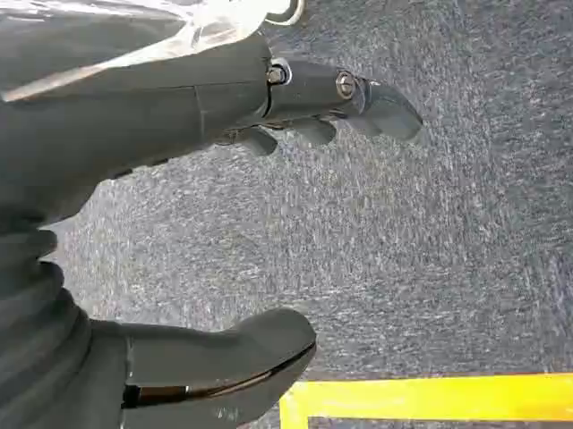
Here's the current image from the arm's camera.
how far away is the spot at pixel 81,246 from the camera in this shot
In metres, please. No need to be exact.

0.95 m

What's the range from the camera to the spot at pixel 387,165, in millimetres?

538 mm

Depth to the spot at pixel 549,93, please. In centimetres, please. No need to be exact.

43 cm

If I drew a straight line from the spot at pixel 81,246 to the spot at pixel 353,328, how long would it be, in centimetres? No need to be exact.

73 cm

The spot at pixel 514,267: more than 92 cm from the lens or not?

No

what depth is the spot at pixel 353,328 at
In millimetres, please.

521 mm

